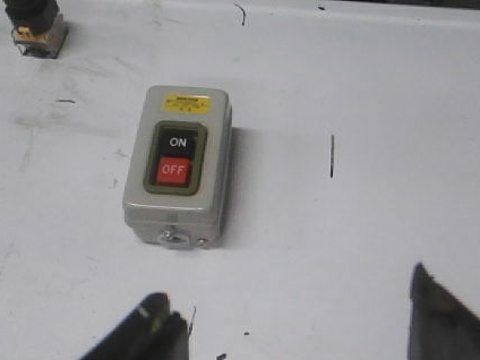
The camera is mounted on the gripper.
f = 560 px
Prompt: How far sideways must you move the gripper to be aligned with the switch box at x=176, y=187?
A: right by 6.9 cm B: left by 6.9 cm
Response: B: left by 6.9 cm

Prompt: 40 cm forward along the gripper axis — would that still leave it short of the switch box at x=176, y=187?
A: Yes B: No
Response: B: No

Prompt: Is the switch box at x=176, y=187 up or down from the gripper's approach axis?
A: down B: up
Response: A: down

